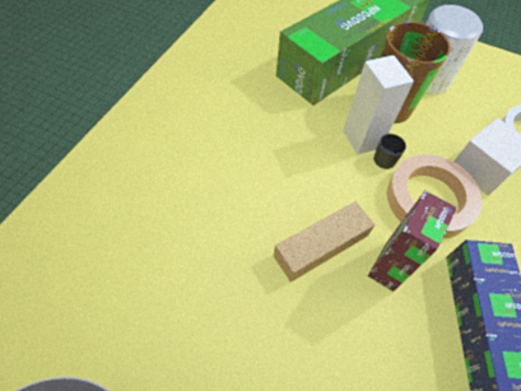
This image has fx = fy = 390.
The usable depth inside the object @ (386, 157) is 3.0 cm.
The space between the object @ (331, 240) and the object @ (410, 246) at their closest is 2.2 cm.
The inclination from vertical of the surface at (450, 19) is 90 deg.
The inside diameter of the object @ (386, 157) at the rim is 3.3 cm.
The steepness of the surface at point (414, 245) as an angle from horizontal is 89 deg.
